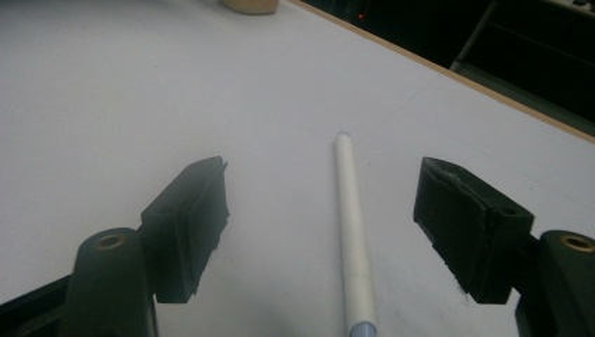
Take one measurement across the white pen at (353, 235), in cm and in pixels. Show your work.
Actual size ≈ 1.2 cm
Edge pixels: (341, 237), (364, 234)
Size in pixels = √((364 − 341)² + (237 − 234)²) = 23 px
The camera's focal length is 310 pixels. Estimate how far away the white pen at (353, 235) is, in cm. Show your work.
Distance = focal length × actual size / size in pixels = 310 × 1.2 / 23 = 16.2 cm
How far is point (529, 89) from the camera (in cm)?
139.6
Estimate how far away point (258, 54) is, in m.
0.323
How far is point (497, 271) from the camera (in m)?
0.071
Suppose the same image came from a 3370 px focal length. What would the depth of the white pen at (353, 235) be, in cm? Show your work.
Distance = focal length × actual size / size in pixels = 3370 × 1.2 / 23 = 175.8 cm
